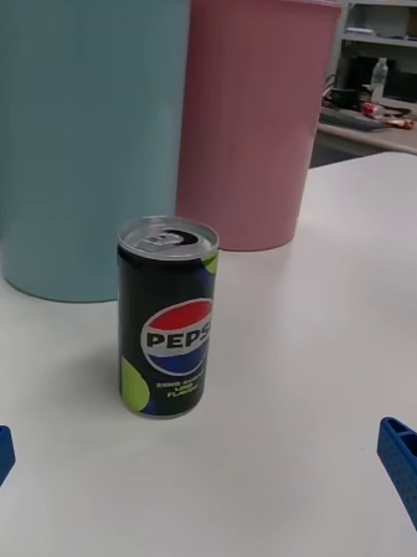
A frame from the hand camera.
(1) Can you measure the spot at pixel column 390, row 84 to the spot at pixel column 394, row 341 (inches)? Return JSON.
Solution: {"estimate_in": 289.6}
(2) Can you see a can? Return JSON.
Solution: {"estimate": true}
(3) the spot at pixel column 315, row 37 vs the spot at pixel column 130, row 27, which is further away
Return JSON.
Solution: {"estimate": "spot at pixel column 315, row 37"}
